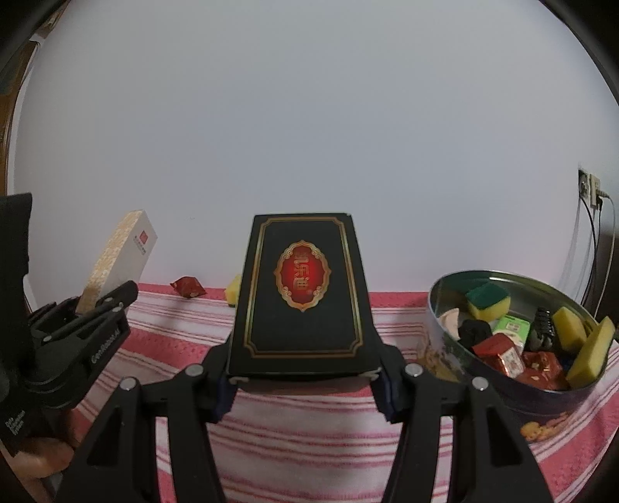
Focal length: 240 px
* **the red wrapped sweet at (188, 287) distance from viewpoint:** 15 inches
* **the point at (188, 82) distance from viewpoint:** 10 inches
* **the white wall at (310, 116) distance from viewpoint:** 11 inches
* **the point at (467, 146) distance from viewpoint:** 11 inches
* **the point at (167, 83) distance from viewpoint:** 10 inches
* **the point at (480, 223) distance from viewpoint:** 13 inches
